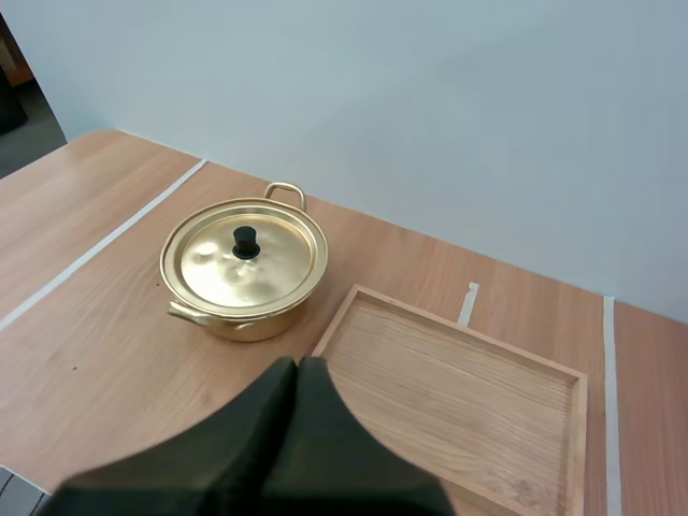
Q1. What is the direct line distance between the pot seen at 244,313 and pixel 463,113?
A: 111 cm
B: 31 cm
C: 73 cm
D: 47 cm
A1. B: 31 cm

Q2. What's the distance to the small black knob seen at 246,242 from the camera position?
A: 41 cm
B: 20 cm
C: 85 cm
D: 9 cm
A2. A: 41 cm

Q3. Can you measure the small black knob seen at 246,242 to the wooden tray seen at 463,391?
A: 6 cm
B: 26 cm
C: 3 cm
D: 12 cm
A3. B: 26 cm

